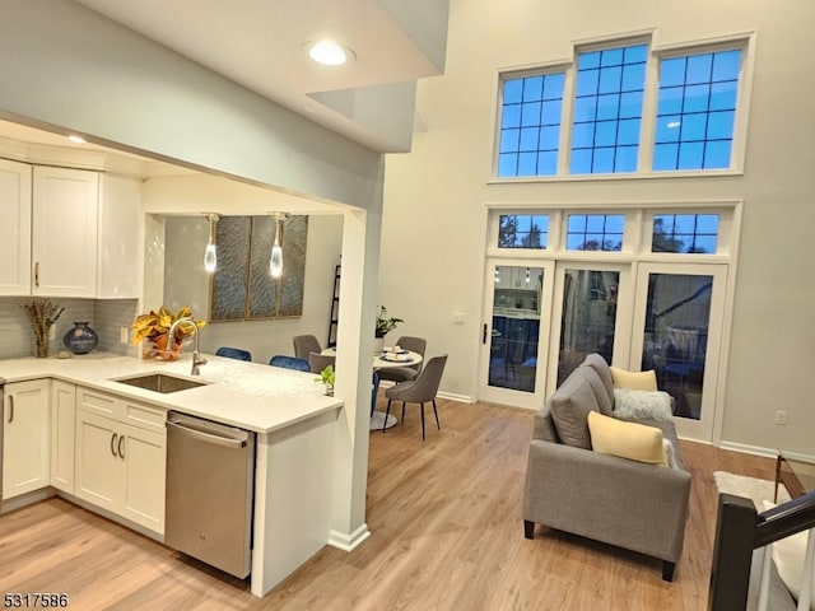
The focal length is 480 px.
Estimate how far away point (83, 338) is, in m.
3.604
